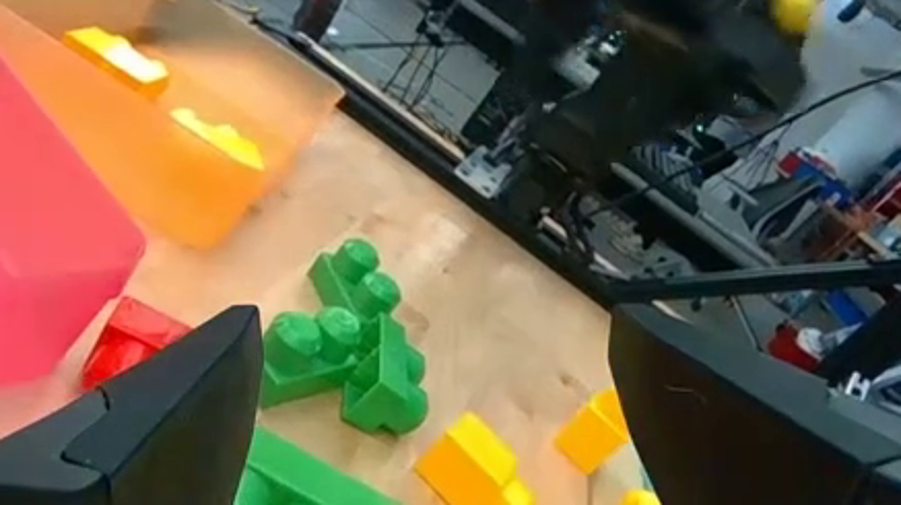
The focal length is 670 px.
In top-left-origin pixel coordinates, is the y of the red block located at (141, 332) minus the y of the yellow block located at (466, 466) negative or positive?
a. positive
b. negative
b.
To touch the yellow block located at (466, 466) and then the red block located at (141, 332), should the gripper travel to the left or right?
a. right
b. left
b.
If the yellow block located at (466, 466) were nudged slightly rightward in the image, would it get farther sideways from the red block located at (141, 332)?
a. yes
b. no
a.
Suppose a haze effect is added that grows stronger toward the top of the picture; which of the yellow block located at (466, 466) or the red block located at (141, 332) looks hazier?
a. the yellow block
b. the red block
b.
